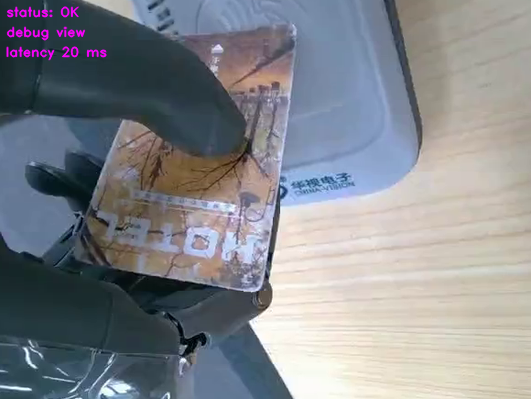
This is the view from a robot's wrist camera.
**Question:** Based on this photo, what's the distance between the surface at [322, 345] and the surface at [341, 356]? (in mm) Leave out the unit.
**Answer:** 14

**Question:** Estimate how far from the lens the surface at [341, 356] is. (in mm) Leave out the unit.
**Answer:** 265

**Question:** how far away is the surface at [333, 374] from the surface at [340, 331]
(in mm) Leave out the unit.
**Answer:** 45

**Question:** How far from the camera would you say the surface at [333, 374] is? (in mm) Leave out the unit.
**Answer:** 278

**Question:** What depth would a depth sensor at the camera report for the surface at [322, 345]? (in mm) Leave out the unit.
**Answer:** 268

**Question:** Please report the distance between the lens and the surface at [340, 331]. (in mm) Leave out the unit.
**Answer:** 255

